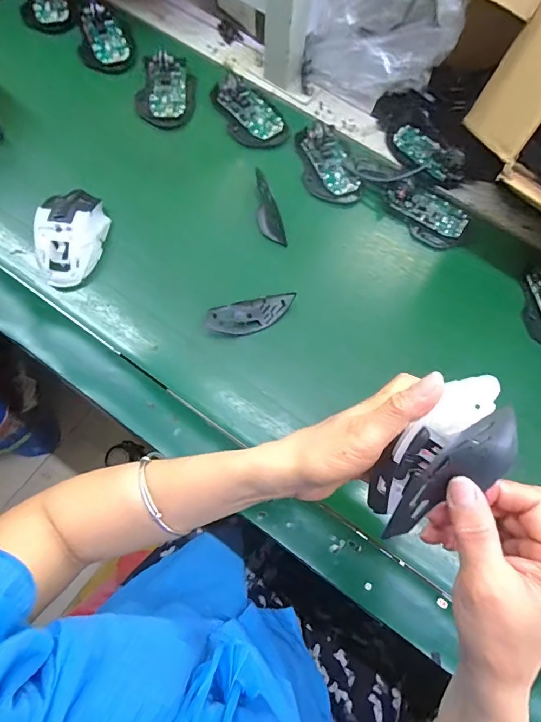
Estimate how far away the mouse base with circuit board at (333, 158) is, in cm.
51.8
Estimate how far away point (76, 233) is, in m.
0.442
